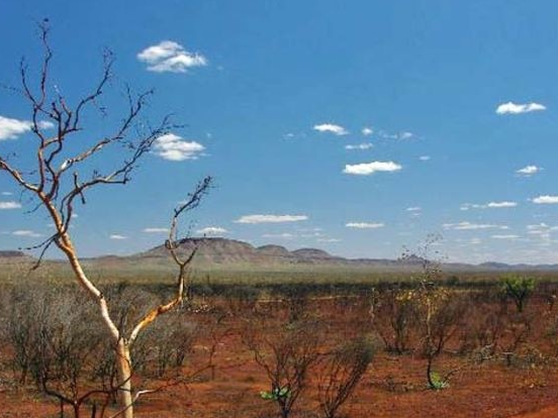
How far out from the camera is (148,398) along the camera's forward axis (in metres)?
16.3

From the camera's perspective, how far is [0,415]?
46.8 ft

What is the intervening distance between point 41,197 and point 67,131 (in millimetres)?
617

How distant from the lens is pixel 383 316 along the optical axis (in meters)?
33.1

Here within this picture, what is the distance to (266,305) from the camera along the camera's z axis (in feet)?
149

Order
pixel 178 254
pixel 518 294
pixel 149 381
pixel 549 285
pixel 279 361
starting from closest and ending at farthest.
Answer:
pixel 178 254
pixel 279 361
pixel 149 381
pixel 518 294
pixel 549 285

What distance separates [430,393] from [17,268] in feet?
44.5

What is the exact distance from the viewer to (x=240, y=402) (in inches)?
625

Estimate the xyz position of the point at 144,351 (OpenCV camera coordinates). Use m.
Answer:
(-3.61, 3.83, 17.77)

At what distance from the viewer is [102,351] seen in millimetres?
17638

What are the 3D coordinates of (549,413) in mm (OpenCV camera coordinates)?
(5621, 4257, 13691)

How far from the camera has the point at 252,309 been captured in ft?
131

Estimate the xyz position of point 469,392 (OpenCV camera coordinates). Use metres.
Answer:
(4.82, 4.64, 16.69)

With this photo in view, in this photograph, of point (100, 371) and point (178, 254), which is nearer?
point (178, 254)

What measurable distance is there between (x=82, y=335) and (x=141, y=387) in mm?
2022

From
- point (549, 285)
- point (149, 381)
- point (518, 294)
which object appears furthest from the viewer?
point (549, 285)

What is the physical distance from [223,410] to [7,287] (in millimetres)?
10189

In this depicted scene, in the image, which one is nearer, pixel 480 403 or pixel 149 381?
pixel 480 403

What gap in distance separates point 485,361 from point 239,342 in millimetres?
11192

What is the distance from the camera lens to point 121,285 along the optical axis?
88.3 feet

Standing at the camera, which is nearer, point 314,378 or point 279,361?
point 279,361

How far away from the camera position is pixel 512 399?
1549cm

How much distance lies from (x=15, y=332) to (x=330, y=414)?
911 cm
